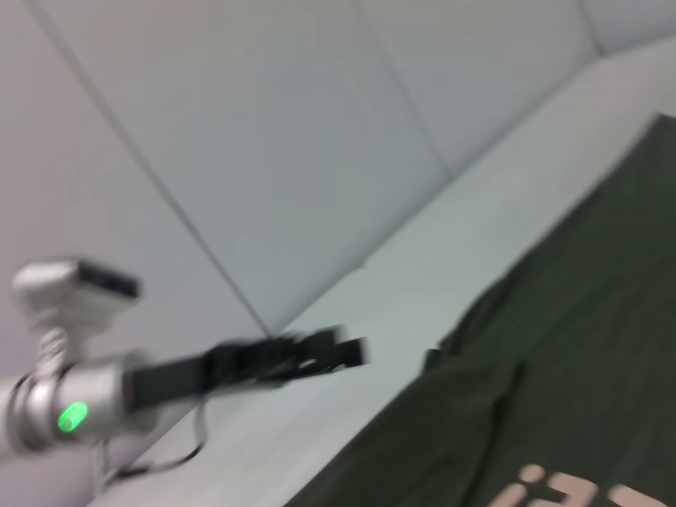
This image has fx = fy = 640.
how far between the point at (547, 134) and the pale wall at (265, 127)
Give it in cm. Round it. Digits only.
41
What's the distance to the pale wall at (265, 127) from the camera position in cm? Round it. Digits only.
87
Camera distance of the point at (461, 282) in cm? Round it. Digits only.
68
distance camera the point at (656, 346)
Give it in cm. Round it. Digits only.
42
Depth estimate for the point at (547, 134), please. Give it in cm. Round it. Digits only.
94
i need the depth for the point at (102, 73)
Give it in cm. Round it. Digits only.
77
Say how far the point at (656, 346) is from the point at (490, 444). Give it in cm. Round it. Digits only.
13
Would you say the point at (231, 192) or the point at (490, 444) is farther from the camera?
point at (231, 192)
